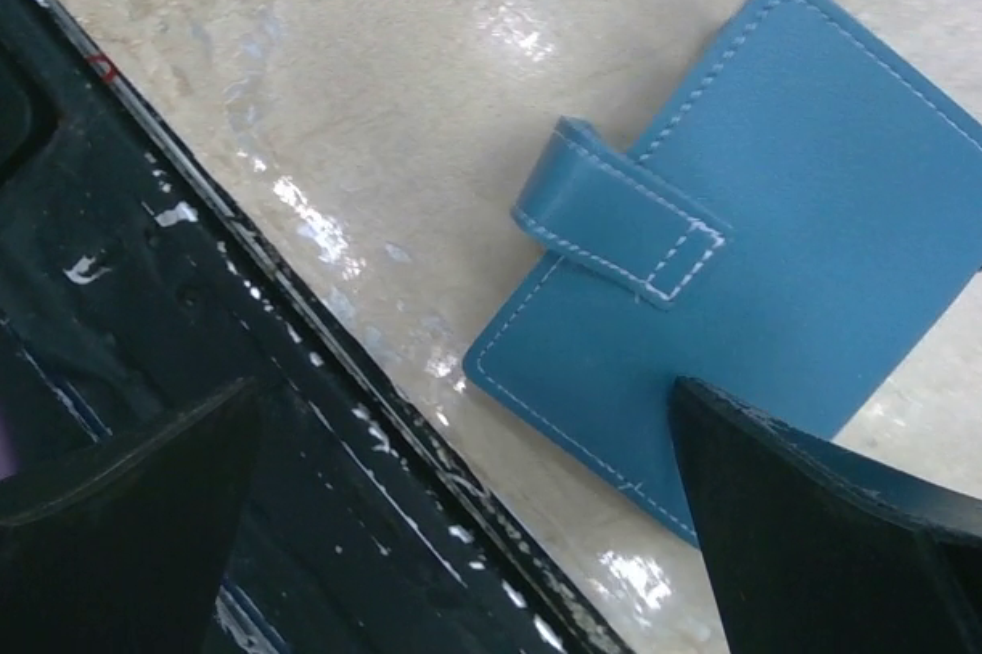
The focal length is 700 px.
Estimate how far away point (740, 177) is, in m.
0.132
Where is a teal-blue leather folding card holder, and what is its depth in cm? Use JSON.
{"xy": [769, 245], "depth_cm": 13.6}
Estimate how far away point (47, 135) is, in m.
0.182
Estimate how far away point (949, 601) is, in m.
0.061
